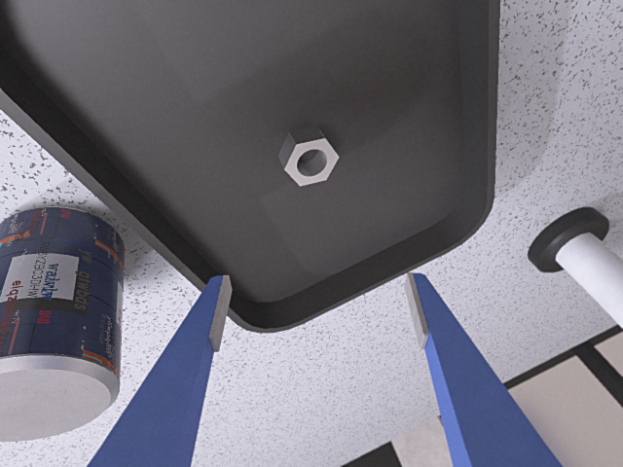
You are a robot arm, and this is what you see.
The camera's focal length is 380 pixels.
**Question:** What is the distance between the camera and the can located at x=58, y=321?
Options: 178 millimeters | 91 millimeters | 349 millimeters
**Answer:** 178 millimeters

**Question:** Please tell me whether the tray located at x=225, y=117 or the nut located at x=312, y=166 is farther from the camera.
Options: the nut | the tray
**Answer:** the nut

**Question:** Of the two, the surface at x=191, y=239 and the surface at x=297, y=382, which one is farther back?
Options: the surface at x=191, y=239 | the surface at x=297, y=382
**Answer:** the surface at x=297, y=382

